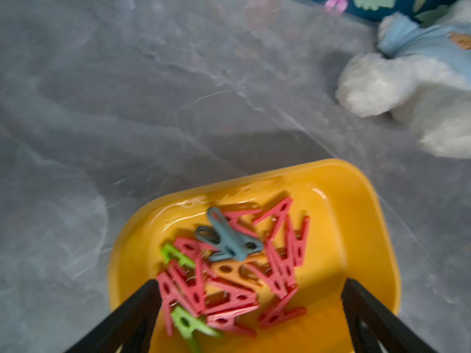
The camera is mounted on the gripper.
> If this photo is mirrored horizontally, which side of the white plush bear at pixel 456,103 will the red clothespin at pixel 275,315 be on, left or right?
right
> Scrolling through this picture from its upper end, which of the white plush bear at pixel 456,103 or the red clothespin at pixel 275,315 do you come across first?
the white plush bear
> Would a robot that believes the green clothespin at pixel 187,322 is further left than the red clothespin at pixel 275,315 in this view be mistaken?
no
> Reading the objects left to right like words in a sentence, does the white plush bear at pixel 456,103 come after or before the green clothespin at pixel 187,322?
after
